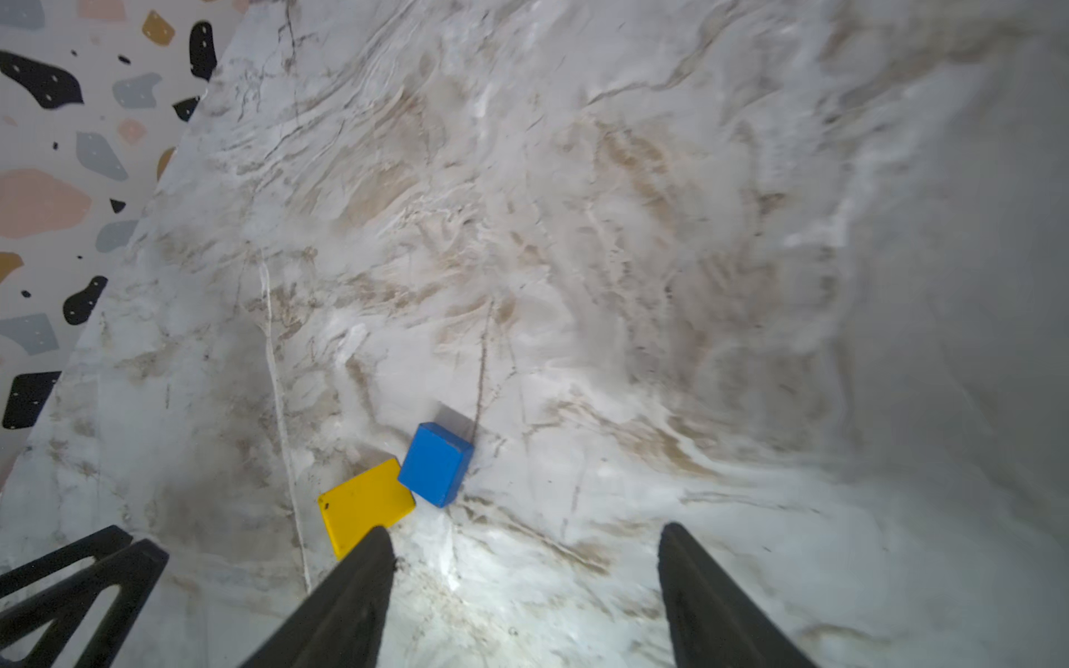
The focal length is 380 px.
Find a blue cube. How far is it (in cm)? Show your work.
Position in the image: (436, 462)
Edges: (407, 452), (463, 477)
Size in the image = √((463 - 407)² + (477 - 452)²) = 61 px
Actual size ≈ 3.2 cm
Distance = focal length · actual size / size in the image = 380 · 3.2 / 61 = 19.9 cm
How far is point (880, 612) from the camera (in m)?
0.147
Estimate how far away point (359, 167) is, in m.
0.258
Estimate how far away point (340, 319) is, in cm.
24.2
